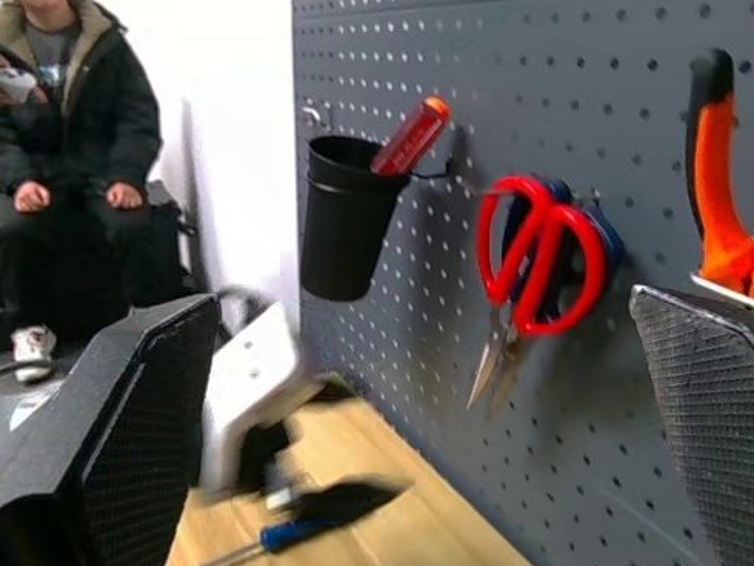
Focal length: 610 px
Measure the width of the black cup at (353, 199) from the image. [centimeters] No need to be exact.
6 cm
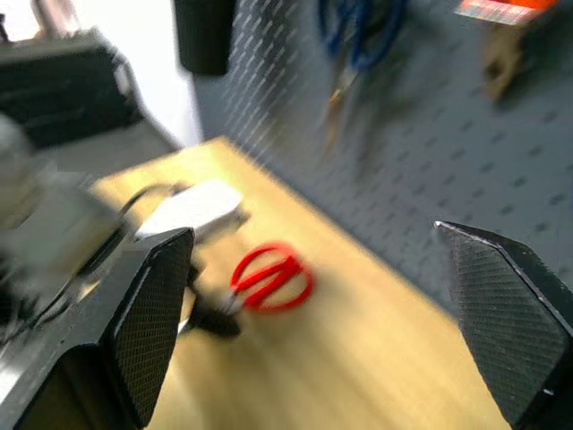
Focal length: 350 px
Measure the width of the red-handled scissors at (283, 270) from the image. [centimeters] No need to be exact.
9 cm
